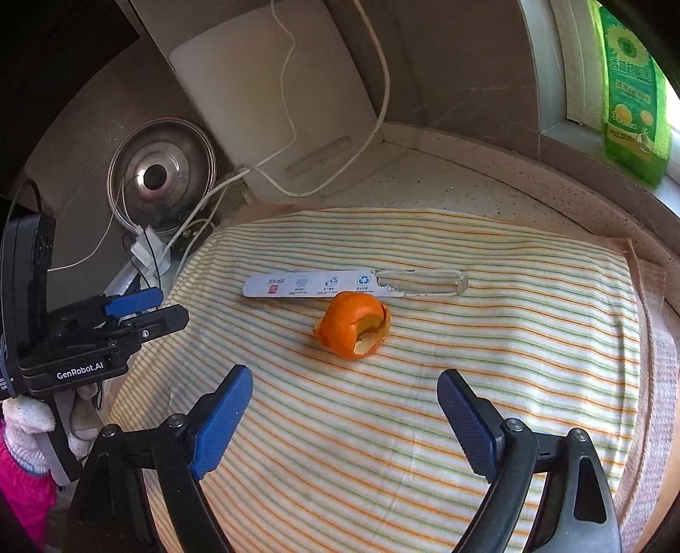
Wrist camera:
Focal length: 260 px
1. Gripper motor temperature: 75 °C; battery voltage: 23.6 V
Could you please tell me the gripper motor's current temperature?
It is 75 °C.
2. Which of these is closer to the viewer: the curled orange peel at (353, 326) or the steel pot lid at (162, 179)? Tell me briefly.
Should be the curled orange peel.
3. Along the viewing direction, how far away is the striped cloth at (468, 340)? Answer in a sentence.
I'd estimate 0.167 m.
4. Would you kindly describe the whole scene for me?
A countertop is covered with a patterned cloth, on which an orange peel and a long, thin white wrapper are lying. Dark gripper jaws with blue pads reach in from the bottom, and another gripper is held by a gloved hand on the left. Behind them are a round metal lid, some white cables, a pale board leaning on the wall and a green bottle by the window.
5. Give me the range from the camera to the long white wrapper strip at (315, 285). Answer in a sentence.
It's about 0.240 m away.
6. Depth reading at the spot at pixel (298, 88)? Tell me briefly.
Maybe 0.334 m.
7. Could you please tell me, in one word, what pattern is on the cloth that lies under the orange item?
Stripes
